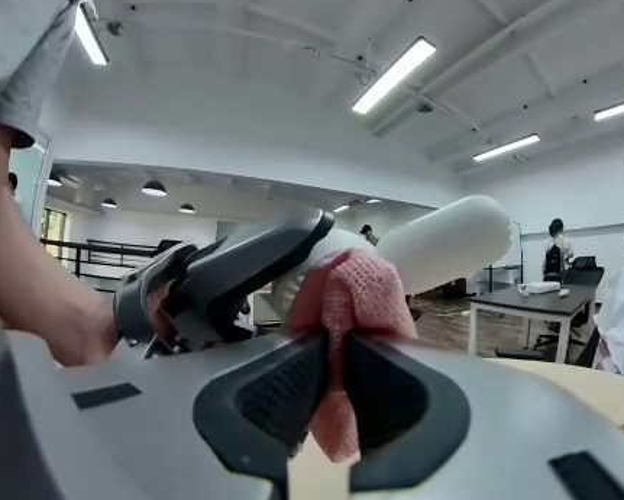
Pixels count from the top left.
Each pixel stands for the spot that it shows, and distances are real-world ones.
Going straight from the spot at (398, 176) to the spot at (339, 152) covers 1.35 meters.
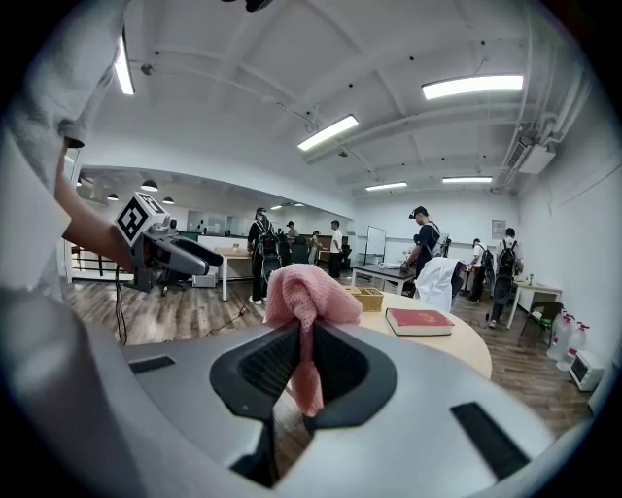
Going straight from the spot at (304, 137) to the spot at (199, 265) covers 4.04 meters.
